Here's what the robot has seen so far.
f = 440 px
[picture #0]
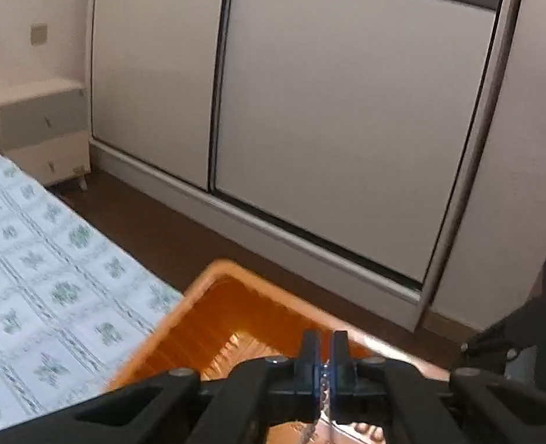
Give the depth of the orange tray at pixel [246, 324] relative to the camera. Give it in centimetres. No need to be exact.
41

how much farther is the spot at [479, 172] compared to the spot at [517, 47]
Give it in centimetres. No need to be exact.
17

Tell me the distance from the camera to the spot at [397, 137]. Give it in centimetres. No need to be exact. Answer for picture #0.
115

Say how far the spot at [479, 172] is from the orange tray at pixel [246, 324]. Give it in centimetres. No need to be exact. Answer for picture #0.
87

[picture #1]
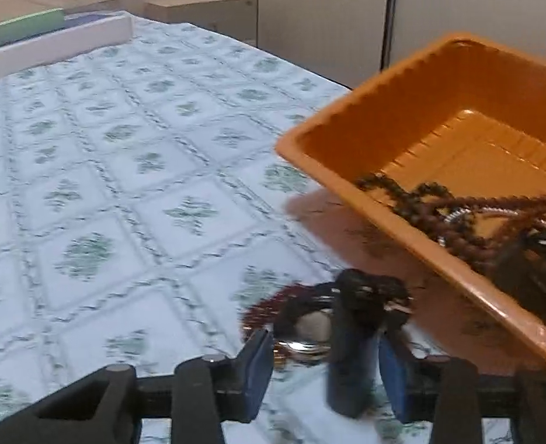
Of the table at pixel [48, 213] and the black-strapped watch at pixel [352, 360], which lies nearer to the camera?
black-strapped watch

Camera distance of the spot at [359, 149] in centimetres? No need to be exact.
33

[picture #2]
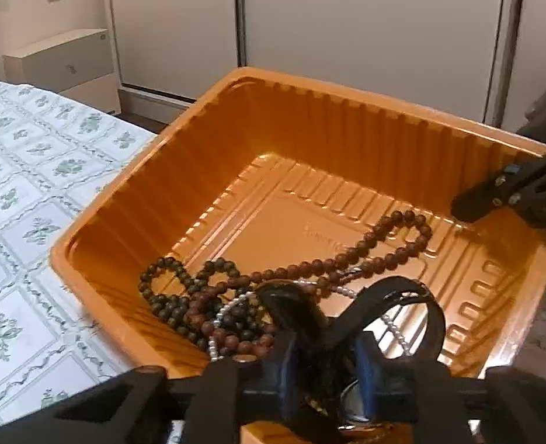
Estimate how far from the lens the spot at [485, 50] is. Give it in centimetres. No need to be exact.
93

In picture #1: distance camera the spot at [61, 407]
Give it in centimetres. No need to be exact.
8

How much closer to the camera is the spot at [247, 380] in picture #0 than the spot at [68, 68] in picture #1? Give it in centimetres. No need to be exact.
60

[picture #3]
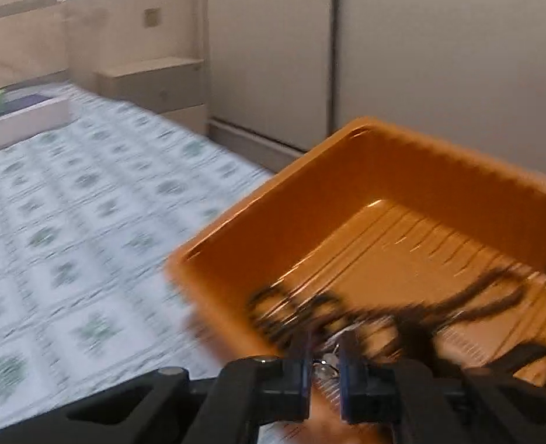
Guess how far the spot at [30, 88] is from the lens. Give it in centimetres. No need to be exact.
148

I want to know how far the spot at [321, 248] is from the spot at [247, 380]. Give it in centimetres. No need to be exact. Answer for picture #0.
133

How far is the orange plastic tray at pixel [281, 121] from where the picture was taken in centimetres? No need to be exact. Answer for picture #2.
33

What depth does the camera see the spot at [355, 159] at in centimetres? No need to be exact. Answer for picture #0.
125

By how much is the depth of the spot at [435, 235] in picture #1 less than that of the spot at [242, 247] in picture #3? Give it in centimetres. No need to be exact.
7

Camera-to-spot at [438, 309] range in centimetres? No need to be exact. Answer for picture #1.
24

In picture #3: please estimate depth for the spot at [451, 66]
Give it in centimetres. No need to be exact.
112

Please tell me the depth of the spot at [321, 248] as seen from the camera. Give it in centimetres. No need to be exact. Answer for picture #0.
141

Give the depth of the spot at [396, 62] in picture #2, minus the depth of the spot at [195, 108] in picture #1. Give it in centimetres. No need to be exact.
62

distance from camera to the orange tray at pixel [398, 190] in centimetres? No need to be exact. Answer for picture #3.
35

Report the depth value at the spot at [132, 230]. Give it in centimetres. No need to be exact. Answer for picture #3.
45

